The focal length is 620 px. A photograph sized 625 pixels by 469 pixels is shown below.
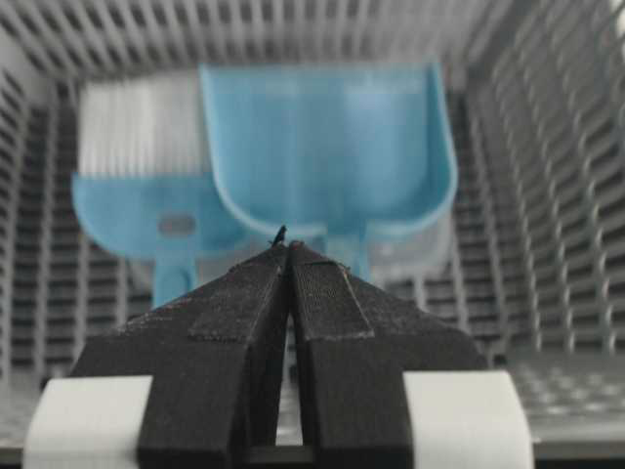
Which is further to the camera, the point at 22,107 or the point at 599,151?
the point at 22,107

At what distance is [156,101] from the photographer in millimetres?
417

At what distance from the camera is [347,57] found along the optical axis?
0.503m

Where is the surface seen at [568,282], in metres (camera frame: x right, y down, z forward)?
(0.174, 0.034, 0.402)

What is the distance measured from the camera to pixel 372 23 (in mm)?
471

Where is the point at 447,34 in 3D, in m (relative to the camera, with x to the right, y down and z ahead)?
(0.116, -0.154, 0.489)

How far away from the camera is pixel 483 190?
1.606ft

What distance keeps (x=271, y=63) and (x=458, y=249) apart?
20.9 cm

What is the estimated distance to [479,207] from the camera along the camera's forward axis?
486mm

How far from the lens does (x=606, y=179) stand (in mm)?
371

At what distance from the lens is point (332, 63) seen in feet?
1.668

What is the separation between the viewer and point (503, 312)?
0.452 metres

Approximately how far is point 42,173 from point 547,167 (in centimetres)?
37.6

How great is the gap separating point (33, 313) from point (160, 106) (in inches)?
7.18

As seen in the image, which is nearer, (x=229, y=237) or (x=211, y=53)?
(x=229, y=237)

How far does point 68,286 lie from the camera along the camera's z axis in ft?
1.515

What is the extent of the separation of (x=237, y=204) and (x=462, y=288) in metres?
0.187

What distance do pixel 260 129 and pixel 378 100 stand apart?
84mm

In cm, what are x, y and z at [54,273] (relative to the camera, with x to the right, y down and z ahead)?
(-18.5, 3.2, 46.4)

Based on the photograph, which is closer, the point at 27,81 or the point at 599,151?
the point at 599,151

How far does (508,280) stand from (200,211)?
234mm
